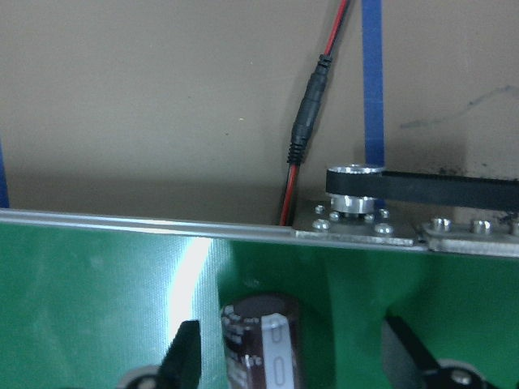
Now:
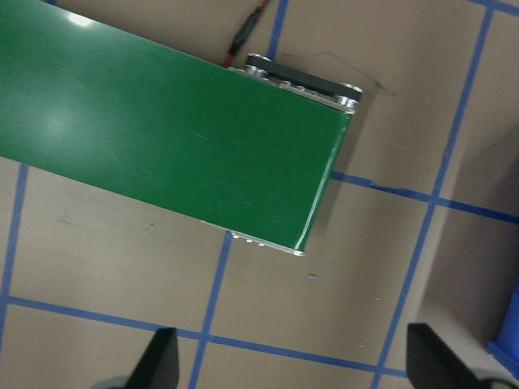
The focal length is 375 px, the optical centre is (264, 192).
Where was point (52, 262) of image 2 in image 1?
out of view
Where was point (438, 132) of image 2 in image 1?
out of view
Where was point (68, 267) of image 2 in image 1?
out of view
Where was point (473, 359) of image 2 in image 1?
out of view
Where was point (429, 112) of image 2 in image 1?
out of view
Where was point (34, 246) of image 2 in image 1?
out of view
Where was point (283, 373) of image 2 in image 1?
out of view
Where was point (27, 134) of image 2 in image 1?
out of view
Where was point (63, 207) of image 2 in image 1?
out of view
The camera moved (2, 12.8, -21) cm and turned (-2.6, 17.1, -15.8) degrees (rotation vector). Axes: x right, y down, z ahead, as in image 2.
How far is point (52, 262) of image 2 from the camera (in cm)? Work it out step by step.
Same point in image 1: out of view, so can't triangulate
Estimated depth ≈ 44.6 cm
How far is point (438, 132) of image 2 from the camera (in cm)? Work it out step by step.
Same point in image 1: out of view, so can't triangulate
Estimated depth ≈ 45.3 cm
